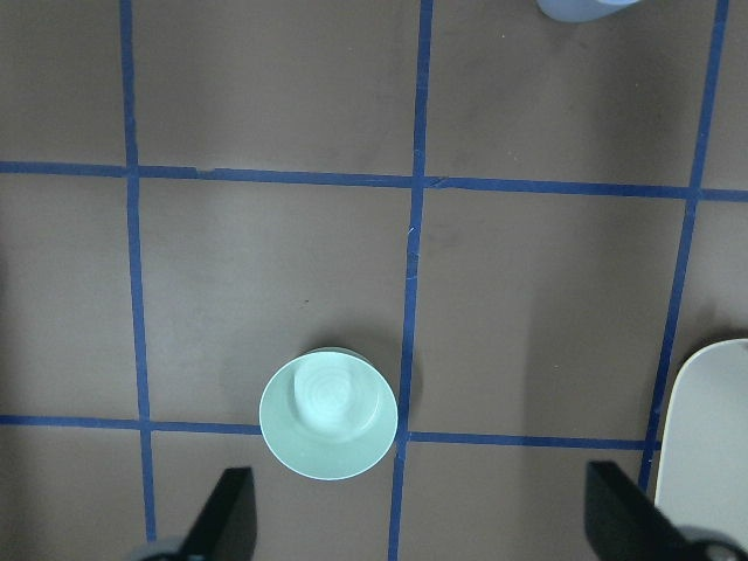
Prompt: What is the separation between the fingertips and the mint-green bowl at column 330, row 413? A rough figure will do. Answer in a sentence.
Response: The gap from the gripper tips to the mint-green bowl is around 366 millimeters.

